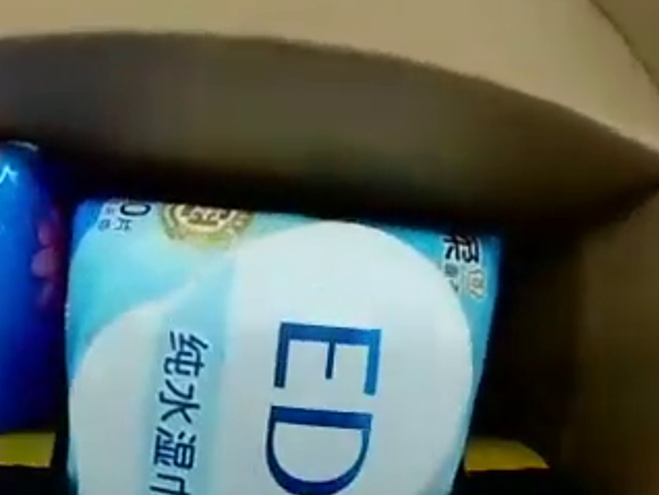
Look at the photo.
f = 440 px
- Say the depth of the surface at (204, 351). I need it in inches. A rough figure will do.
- About 3 in.
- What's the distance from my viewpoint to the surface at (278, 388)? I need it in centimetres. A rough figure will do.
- About 7 cm.
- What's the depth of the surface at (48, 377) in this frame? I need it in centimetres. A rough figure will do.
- About 8 cm.
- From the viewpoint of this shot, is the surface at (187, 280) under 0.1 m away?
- Yep.
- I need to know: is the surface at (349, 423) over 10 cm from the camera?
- Nope.
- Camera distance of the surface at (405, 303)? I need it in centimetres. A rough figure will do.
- About 8 cm.
